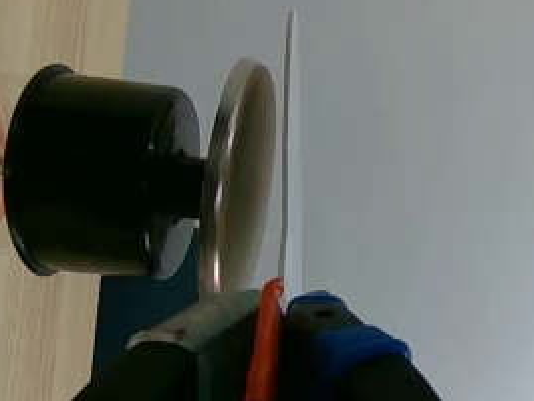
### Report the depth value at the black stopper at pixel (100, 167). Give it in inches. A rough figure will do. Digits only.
5

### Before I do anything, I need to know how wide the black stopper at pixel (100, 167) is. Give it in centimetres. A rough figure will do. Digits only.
3

